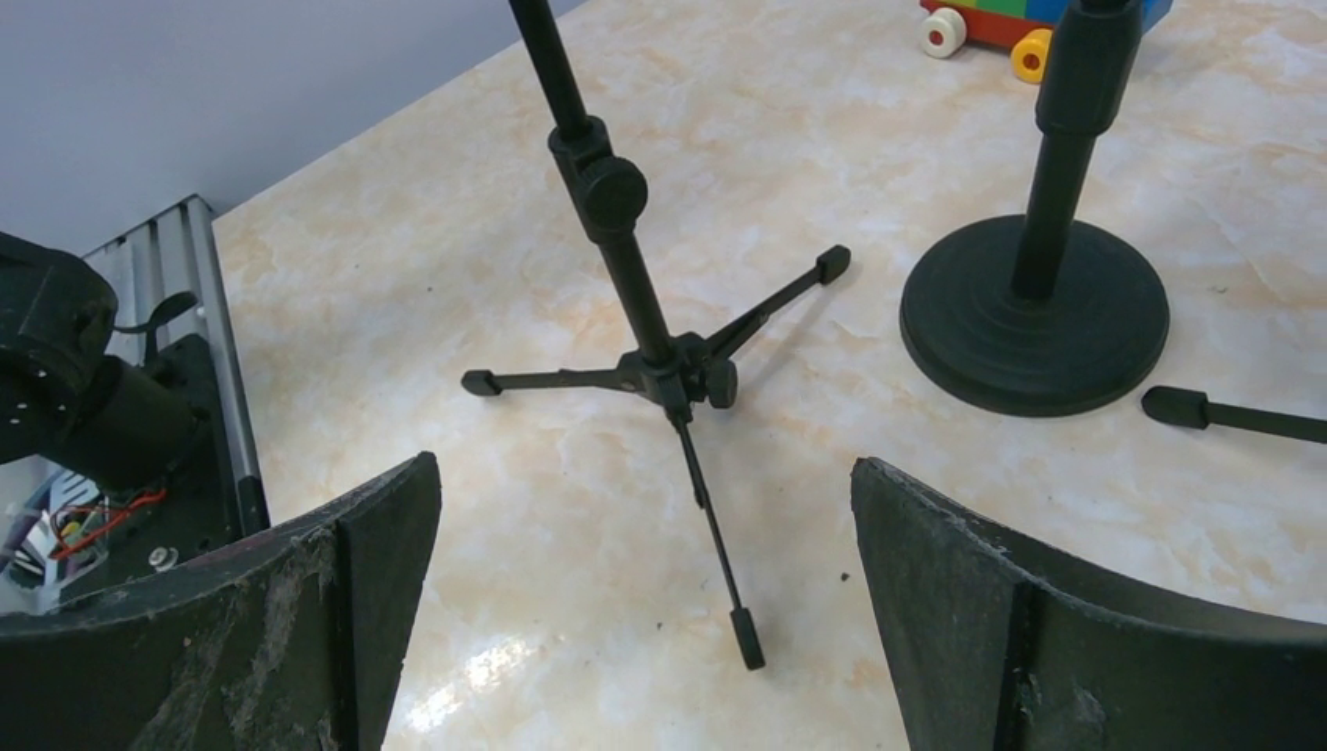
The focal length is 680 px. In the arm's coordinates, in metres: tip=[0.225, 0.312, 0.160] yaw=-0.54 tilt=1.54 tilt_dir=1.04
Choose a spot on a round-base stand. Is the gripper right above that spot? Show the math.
Round-base stand: pixel (1038, 359)
Going straight down, the gripper lands at: (743, 654)
Offset right in the picture ≈ 0.136 m
Offset up in the picture ≈ 0.108 m
Picture right, in the arm's axes = (cos(yaw), sin(yaw)) = (cos(-0.54), sin(-0.54)) = (0.858, -0.514)
Picture up, in the arm's axes = (-sin(yaw), cos(yaw)) = (0.514, 0.858)
Move = offset right × picture right + offset up × picture up = 0.136 × (0.858, -0.514) + 0.108 × (0.514, 0.858) = (0.172, 0.023) m
Goal = tip + move = (0.225, 0.312) + (0.172, 0.023) = (0.397, 0.335) m
Distance to move = √(0.172² + 0.023²) = 0.174 m
Lined up (within 0.02 m)? 0.174 ≥ 0.02, so no
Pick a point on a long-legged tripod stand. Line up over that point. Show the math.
Long-legged tripod stand: pixel (679, 371)
Going straight down, the gripper lands at: (743, 654)
Offset right in the picture ≈ -0.012 m
Offset up in the picture ≈ 0.101 m
Picture right, in the arm's axes = (cos(yaw), sin(yaw)) = (cos(-0.54), sin(-0.54)) = (0.858, -0.514)
Picture up, in the arm's axes = (-sin(yaw), cos(yaw)) = (0.514, 0.858)
Move = offset right × picture right + offset up × picture up = -0.012 × (0.858, -0.514) + 0.101 × (0.514, 0.858) = (0.042, 0.093) m
Goal = tip + move = (0.225, 0.312) + (0.042, 0.093) = (0.267, 0.405) m
Distance to move = √(0.042² + 0.093²) = 0.102 m
Lined up before moving (within 0.02 m)? 0.102 ≥ 0.02, so no
